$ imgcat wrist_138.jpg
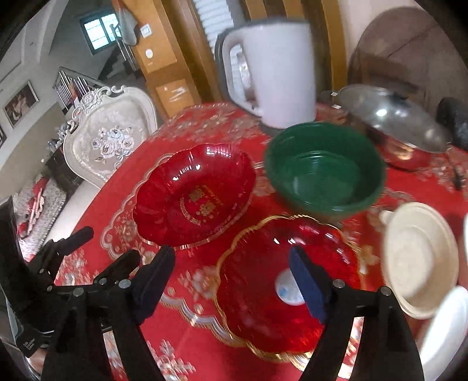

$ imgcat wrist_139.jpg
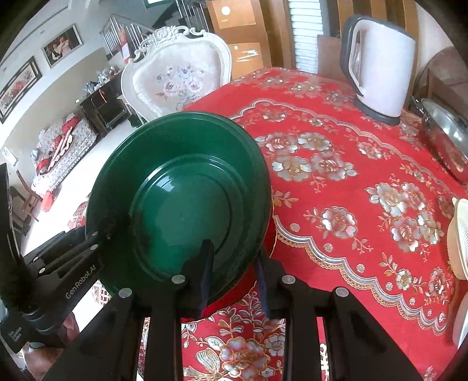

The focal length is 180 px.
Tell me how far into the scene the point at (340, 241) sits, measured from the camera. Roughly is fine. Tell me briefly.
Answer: Maybe 18 cm.
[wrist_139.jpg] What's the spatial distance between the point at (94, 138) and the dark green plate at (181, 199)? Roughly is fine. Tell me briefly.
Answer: I'd say 331 cm.
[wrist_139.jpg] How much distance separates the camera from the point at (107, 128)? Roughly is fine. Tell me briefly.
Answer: That's 241 cm.
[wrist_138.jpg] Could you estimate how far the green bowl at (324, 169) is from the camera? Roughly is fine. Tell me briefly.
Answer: 28 cm from the camera.
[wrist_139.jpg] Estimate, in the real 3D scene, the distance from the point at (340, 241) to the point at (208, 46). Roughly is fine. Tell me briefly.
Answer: About 82 cm apart.
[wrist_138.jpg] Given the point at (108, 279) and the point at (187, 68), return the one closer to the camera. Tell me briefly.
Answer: Should be the point at (108, 279).
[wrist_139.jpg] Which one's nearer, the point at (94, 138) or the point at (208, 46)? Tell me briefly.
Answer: The point at (208, 46) is nearer.
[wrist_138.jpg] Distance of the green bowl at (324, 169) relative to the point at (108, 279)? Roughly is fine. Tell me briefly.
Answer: The distance is about 32 cm.
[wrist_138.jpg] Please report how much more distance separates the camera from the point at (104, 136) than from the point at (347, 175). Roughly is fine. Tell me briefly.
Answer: Close to 38 cm.
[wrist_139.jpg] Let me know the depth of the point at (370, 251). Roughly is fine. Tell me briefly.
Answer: Depth: 16 cm.
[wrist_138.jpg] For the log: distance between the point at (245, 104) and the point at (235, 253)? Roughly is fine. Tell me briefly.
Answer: About 28 cm, straight-line.
